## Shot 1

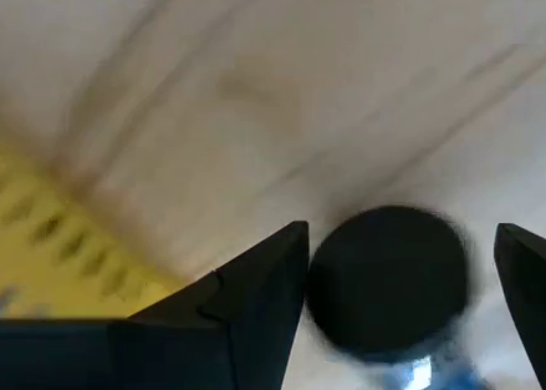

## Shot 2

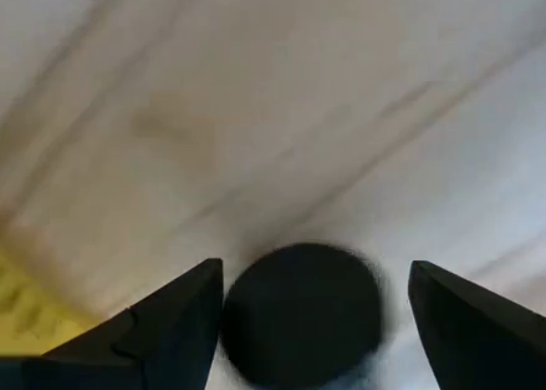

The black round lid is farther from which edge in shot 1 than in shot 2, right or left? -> left
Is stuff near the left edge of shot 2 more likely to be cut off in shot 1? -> no
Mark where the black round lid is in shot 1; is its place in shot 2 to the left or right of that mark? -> left
